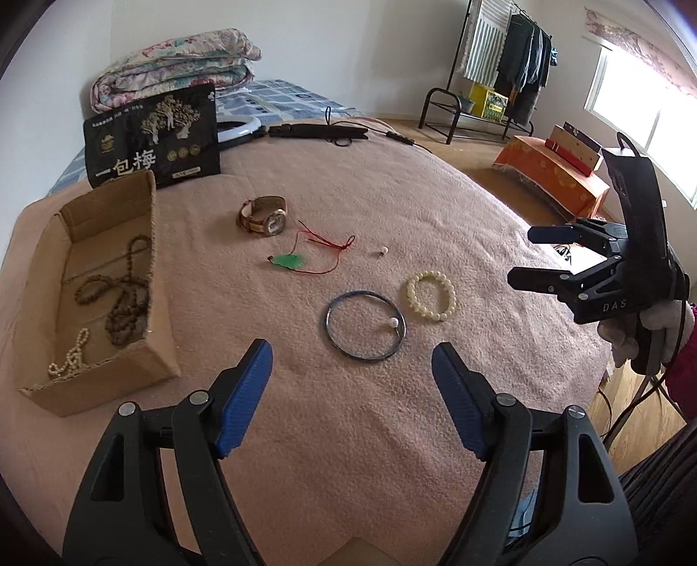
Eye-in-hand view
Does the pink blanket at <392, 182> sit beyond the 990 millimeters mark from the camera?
no

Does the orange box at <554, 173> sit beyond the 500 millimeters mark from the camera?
yes

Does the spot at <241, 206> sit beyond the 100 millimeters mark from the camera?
yes

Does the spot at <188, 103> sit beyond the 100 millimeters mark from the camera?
yes

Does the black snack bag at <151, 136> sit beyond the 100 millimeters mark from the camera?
yes

